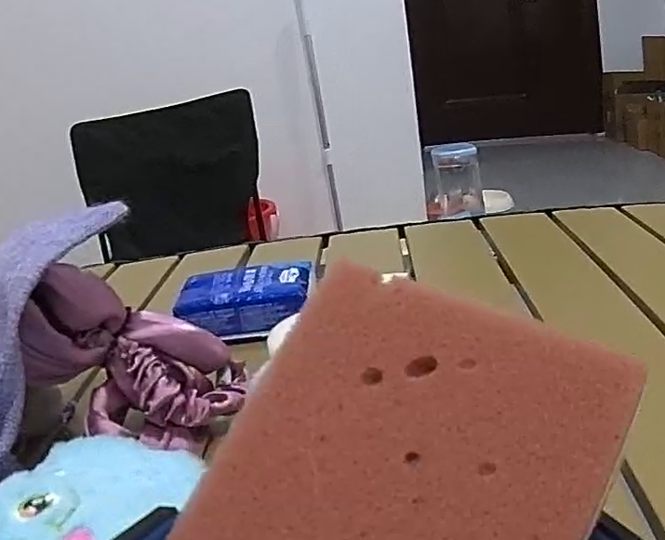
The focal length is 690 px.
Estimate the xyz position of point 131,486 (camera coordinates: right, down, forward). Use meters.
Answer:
(-0.059, 0.062, 0.189)

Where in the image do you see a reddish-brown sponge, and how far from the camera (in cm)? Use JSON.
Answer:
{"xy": [394, 502], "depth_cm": 10.6}

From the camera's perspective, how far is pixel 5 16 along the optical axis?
1.64m

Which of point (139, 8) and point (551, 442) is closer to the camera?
point (551, 442)

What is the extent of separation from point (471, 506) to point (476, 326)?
0.107ft

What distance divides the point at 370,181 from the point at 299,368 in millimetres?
1638

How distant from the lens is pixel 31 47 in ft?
5.47

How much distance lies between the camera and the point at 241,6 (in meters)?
1.62

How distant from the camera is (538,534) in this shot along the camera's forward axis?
97 millimetres

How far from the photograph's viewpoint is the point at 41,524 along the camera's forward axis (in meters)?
0.17

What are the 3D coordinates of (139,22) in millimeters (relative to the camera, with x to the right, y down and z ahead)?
(-495, -639, 1644)

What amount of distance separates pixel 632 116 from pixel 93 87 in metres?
2.88

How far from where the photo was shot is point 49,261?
0.724 feet

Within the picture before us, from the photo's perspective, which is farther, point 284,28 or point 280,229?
point 280,229

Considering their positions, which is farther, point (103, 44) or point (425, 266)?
point (103, 44)

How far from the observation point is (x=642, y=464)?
0.22 m

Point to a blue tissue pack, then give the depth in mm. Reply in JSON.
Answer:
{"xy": [243, 288], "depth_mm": 376}

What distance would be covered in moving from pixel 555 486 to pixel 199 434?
192 millimetres

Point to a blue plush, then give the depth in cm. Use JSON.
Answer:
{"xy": [79, 502], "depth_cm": 17.9}

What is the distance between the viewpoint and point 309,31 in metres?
1.63
